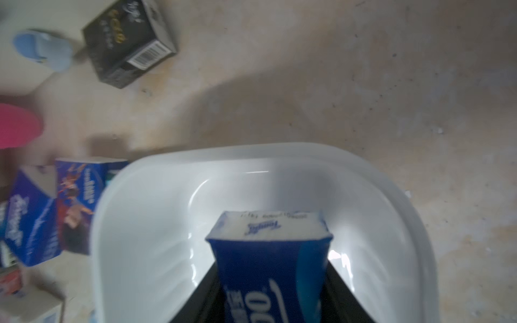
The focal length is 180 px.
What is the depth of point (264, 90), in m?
0.144
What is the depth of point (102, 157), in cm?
17.7
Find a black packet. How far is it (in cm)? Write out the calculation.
Location: (128, 41)
Endpoints: (92, 62), (162, 17)
Size in the image = sqrt((162 - 92)**2 + (62 - 17)**2) = 83 px
Real size ~ 6.8 cm
Depth = focal length * real size / size in the image = 180 * 6.8 / 83 = 14.7 cm
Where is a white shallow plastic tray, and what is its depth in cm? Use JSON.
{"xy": [162, 204], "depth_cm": 12.7}
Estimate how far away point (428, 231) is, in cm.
12.3
